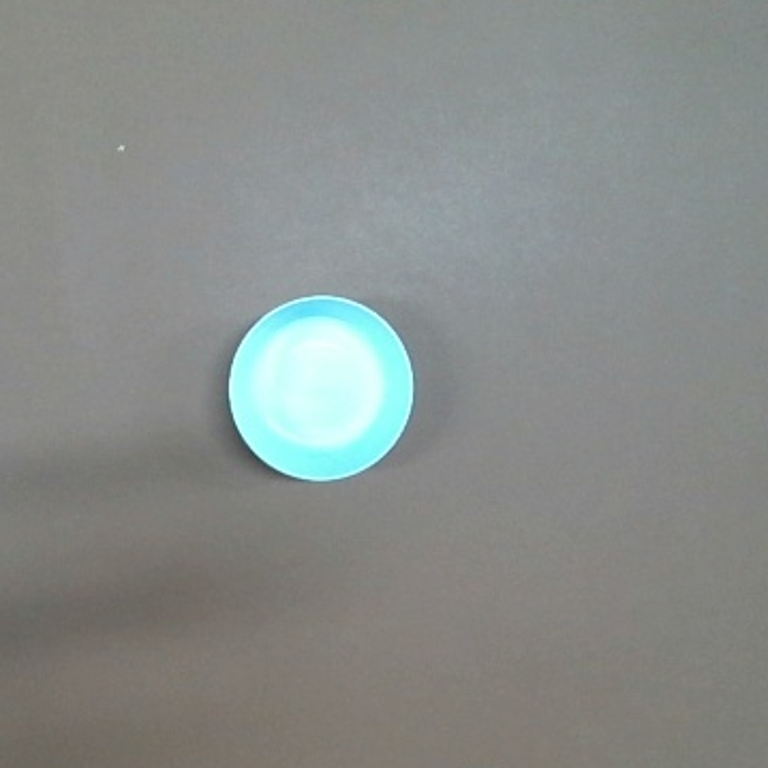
The breadth of the blue bowl is about one hundred twenty-four millimetres.
By my estimate, the blue bowl is five hundred seventy-five millimetres from the camera.
